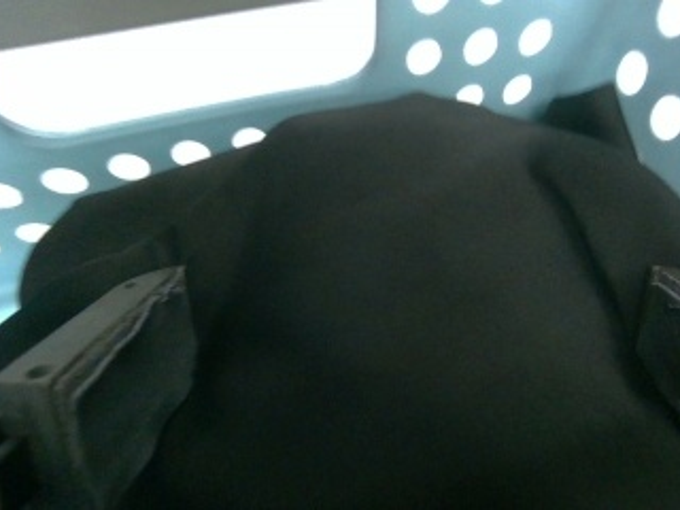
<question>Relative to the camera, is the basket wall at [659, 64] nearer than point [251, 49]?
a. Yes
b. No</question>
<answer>a.</answer>
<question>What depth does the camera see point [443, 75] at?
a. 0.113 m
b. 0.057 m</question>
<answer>a.</answer>
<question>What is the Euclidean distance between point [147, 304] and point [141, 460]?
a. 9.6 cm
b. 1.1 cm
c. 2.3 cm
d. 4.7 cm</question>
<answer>c.</answer>
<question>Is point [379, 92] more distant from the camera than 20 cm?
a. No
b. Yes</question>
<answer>a.</answer>
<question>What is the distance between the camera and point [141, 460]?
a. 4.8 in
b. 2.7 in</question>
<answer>b.</answer>
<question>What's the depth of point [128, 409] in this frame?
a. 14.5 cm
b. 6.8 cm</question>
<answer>b.</answer>
